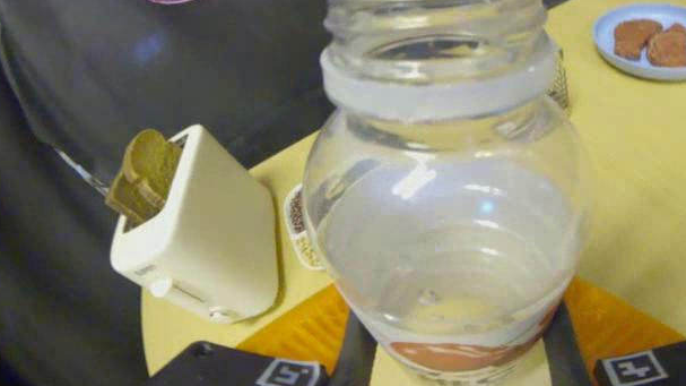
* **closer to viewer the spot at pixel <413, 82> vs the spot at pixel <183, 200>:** The spot at pixel <413, 82>
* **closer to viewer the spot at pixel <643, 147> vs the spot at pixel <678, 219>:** The spot at pixel <678, 219>
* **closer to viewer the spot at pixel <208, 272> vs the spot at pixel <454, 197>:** The spot at pixel <454, 197>
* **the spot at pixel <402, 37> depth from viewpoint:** 5.7 cm
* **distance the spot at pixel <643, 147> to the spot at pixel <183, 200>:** 45.5 cm
